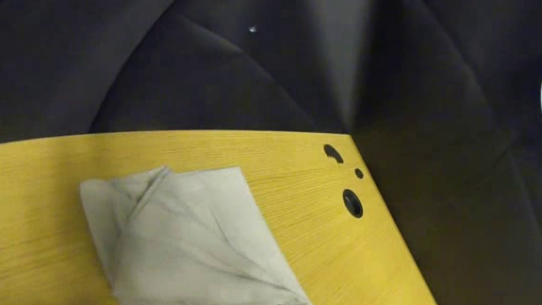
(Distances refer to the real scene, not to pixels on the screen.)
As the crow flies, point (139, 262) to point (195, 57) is 490 mm.
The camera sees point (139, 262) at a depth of 182 mm.
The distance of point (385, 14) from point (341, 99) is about 221 mm.
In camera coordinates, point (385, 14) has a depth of 470 mm.
